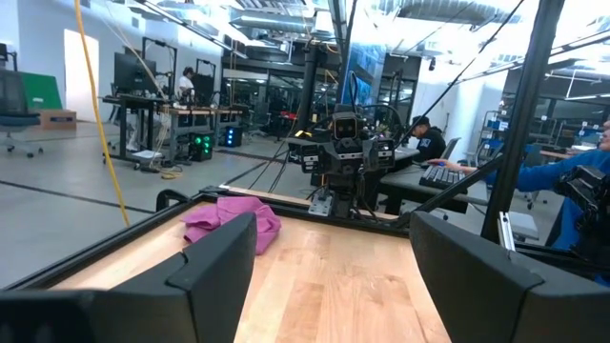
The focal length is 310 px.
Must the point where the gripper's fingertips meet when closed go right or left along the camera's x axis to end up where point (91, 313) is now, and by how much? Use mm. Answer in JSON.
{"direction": "left", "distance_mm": 36}

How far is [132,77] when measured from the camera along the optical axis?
397.0cm

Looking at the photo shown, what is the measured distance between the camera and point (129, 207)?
8.847 ft

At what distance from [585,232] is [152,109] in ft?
14.182

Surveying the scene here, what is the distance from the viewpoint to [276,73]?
17.298ft

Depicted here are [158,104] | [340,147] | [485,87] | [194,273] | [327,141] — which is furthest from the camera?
[485,87]

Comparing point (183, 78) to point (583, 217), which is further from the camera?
point (183, 78)

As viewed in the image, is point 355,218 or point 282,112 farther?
point 282,112

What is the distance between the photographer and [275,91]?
5.301 m

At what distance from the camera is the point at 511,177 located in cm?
69.7

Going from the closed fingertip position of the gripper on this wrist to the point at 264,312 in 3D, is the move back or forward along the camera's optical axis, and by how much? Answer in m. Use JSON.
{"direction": "forward", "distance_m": 0.302}

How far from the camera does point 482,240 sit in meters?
0.080

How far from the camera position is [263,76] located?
17.320ft

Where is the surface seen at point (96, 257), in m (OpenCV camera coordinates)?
(-0.324, 0.128, 0.470)

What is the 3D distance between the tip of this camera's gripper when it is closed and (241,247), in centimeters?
3.6

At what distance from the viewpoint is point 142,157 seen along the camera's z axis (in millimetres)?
3773

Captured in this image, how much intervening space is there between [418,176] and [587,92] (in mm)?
4933

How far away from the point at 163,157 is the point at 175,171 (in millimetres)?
241

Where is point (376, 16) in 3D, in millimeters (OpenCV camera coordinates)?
(353, -804, 1562)

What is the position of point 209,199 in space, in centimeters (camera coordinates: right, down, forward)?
(-25.2, 6.4, 78.9)

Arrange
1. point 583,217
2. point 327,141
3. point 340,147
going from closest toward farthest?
1. point 340,147
2. point 327,141
3. point 583,217

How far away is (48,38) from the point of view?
4444 mm

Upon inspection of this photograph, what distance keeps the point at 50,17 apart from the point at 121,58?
1697 millimetres

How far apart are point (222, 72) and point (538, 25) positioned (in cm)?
526.1

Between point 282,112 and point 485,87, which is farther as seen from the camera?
point 282,112

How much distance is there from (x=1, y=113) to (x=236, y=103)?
3013 millimetres

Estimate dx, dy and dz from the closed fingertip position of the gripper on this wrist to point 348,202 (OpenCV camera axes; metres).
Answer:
(0.094, 0.052, 0.678)
